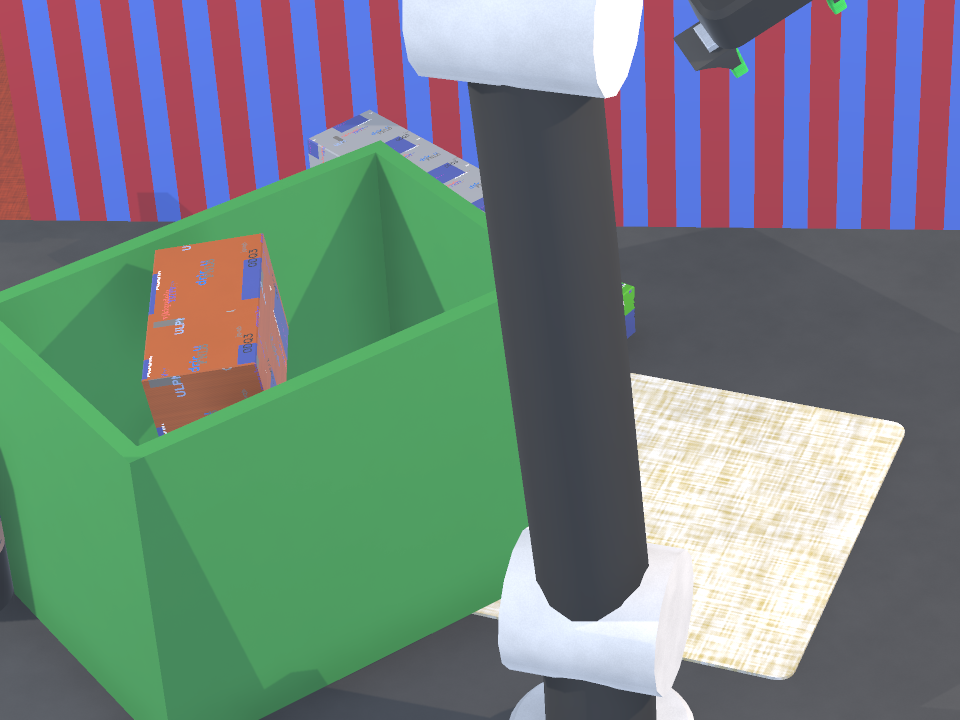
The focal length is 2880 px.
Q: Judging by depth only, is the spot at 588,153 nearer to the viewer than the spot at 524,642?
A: yes
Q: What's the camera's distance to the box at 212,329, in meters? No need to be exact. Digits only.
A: 1.7
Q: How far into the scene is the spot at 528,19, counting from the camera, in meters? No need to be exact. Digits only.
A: 1.3
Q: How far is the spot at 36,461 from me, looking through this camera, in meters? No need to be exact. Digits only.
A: 1.7
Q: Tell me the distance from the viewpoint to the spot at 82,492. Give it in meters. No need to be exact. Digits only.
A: 1.7
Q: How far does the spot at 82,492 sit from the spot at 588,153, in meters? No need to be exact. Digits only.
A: 0.5
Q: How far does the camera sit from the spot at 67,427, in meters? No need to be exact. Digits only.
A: 1.6
